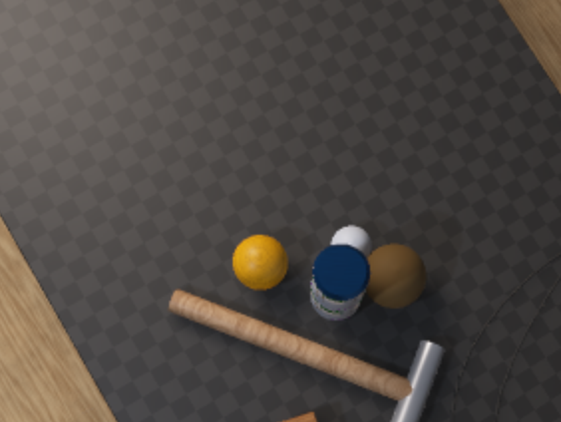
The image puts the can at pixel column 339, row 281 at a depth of 73.7 cm.
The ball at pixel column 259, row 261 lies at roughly 82.4 cm from the camera.
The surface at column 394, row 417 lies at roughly 81.3 cm from the camera.
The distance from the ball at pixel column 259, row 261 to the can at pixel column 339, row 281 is 11.4 cm.
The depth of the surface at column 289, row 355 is 83.3 cm.
